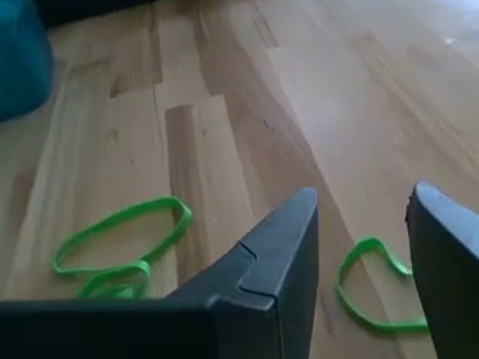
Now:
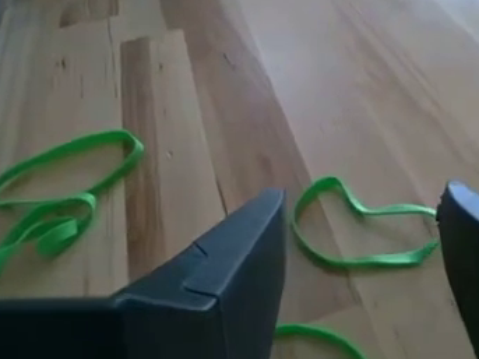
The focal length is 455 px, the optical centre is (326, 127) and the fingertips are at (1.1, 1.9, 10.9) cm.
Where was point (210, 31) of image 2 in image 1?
[248, 95]
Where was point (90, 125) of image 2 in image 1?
[141, 193]
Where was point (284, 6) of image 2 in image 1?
[316, 67]
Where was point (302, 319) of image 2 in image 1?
out of view
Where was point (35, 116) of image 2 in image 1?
[91, 186]
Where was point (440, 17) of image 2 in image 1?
[470, 71]
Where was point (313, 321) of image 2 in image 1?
out of view
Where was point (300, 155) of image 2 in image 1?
[341, 217]
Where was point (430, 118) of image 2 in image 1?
[467, 174]
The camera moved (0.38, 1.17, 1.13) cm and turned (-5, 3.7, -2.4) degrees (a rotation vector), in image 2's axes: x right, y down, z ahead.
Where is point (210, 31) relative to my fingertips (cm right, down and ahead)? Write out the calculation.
In image 1: (248, 95)
Lens distortion: small
With the camera's turn undone = (248, 95) rotated by (5, -3.7, 2.4) degrees = (219, 50)
Shift in y = 50 - 31 = 19 px
Pixels from centre = 50 - 127 = -77 px
Depth = (focal length * move down - pixels from centre * move ahead) / shift = (455 * 1.17 - (-77) * 1.13) / 19 = (532.35 - (-87.01)) / 19 = 619.36 / 19 = 32.6 cm
Right of the camera = (x - centre x) * depth / focal length = (210 - 326) * 32.6 / 455 = -8.3 cm
Down from the camera = (y - centre y) * depth / focal length = (31 - 127) * 32.6 / 455 = -6.9 cm
Offset = (right, down, depth) - fingertips = (-8.3, -6.9, 32.6) - (1.1, 1.9, 10.9) = (-9.4, -8.8, 21.7) cm
Would closing now pinch that exact spot? no
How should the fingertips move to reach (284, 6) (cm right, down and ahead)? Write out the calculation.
In image 1: (316, 67)
Lens distortion: small
With the camera's turn undone = (316, 67) rotated by (5, -3.7, 2.4) degrees = (290, 25)
Shift in y = 25 - 6 = 19 px
Pixels from centre = 25 - 127 = -102 px
Depth = (focal length * move down - pixels from centre * move ahead) / shift = (455 * 1.17 - (-102) * 1.13) / 19 = (532.35 - (-115.26)) / 19 = 647.61 / 19 = 34.1 cm
Right of the camera = (x - centre x) * depth / focal length = (284 - 326) * 34.1 / 455 = -3.1 cm
Down from the camera = (y - centre y) * depth / focal length = (6 - 127) * 34.1 / 455 = -9.1 cm
Offset = (right, down, depth) - fingertips = (-3.1, -9.1, 34.1) - (1.1, 1.9, 10.9) = (-4.2, -11.0, 23.2) cm
Would closing now pinch that exact spot? no
